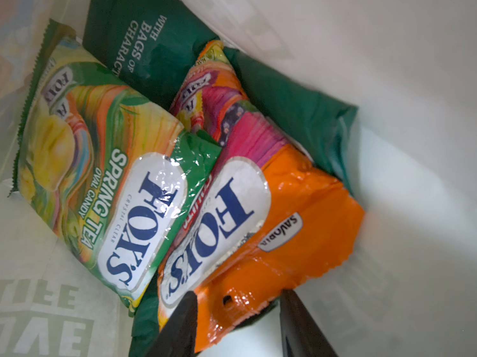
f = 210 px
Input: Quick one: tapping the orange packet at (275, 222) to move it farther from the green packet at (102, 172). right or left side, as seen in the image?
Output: left
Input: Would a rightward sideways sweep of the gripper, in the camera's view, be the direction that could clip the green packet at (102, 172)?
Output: no
